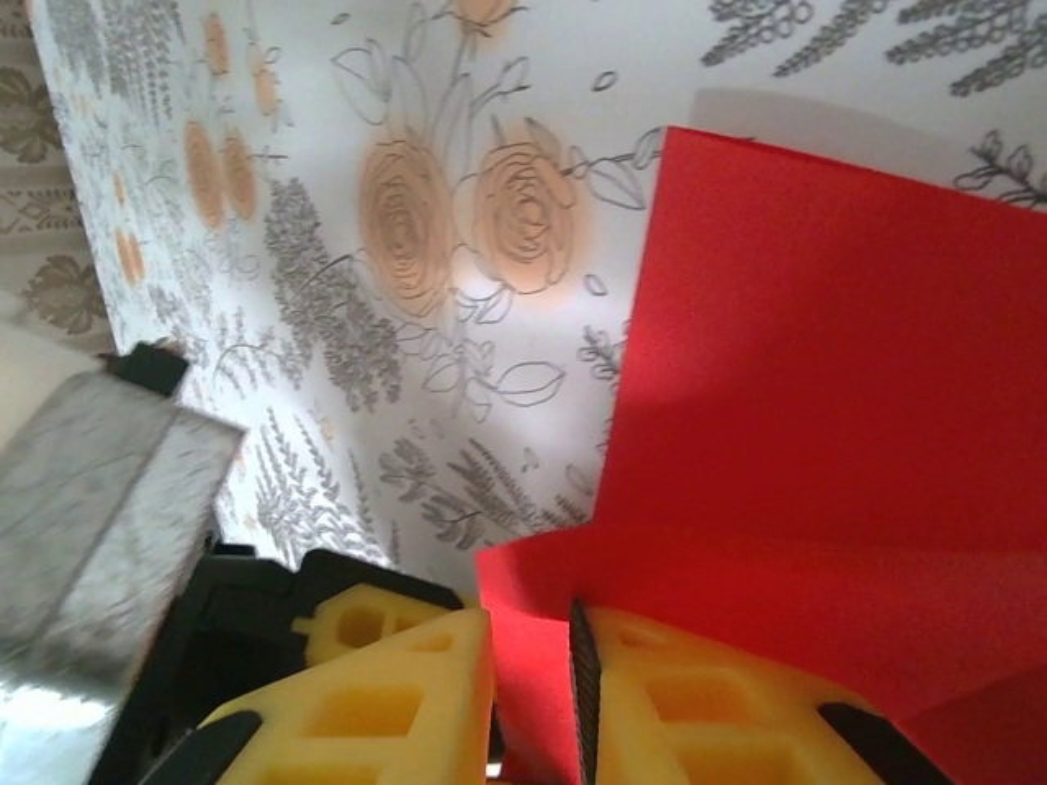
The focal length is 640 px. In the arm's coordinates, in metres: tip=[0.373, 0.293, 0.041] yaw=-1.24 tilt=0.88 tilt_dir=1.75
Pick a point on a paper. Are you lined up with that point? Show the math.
Paper: at (818, 362)
Where the gripper would land if lowered straight down: (556, 624)
Error right in the picture ≈ 0.029 m
Error up in the picture ≈ 0.044 m
Picture right, in the arm's axes = (cos(yaw), sin(yaw)) = (cos(-1.24), sin(-1.24)) = (0.325, -0.946)
Picture up, in the arm's axes = (-sin(yaw), cos(yaw)) = (0.946, 0.325)
Move = error right × picture right + error up × picture up = 0.029 × (0.325, -0.946) + 0.044 × (0.946, 0.325) = (0.051, -0.013) m
Target = tip + move = (0.373, 0.293) + (0.051, -0.013) = (0.424, 0.280) m
Length of the move = √(0.051² + (-0.013)²) = 0.053 m
Lined up (within 0.02 m)? 0.053 ≥ 0.02, so no
